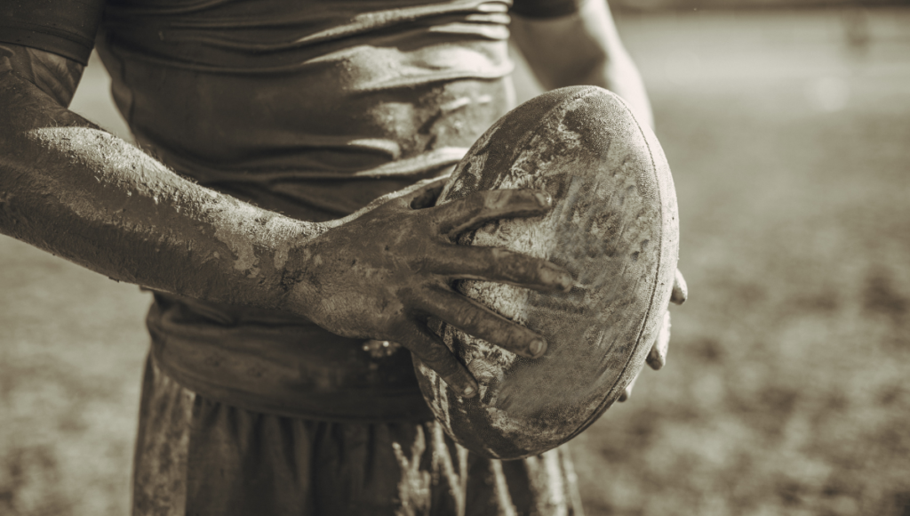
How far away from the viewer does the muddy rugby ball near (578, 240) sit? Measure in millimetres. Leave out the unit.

712

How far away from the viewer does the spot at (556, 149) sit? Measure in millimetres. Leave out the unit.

736

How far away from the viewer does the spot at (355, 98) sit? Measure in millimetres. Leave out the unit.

827

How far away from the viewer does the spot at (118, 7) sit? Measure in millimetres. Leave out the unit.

817

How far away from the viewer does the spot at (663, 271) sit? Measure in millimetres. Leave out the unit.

745

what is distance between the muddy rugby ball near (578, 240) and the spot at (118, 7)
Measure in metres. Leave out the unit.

0.431

